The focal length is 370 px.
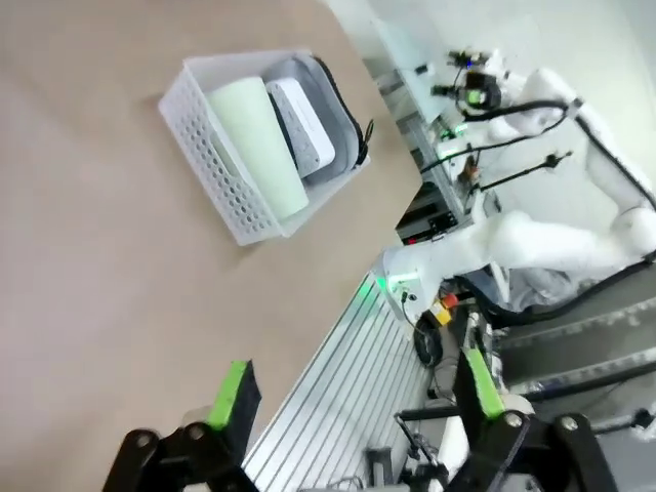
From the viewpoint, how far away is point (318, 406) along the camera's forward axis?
63.7 centimetres

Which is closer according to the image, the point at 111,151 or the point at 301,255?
the point at 111,151

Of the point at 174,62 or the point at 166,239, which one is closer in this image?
the point at 166,239

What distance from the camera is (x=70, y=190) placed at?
0.271 m

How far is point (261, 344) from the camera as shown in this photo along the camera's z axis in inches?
16.03

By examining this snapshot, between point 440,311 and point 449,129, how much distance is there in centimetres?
158.9

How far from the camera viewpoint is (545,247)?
28.49 inches

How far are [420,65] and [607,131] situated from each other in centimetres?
162.5

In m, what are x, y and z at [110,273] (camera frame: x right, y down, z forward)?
(-0.192, 0.019, 0.288)

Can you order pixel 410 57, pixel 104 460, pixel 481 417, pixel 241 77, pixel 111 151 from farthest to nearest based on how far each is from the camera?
pixel 410 57 > pixel 241 77 > pixel 111 151 > pixel 104 460 > pixel 481 417

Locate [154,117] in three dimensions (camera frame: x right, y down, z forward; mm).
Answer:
(-194, -150, 364)

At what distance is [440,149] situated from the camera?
1.869 m

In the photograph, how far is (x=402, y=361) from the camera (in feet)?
3.006

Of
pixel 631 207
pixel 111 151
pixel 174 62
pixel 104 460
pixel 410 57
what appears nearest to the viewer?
pixel 104 460

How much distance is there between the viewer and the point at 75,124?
0.933 feet

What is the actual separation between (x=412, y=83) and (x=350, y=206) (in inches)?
53.90

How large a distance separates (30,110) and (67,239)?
133 mm

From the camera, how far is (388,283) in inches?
37.39

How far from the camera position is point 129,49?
1.146ft

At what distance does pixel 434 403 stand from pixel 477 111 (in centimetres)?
77.6

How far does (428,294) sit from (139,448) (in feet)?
3.002

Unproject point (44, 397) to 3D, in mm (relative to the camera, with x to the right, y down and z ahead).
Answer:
(-218, 112, 209)

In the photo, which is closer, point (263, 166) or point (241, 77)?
point (263, 166)
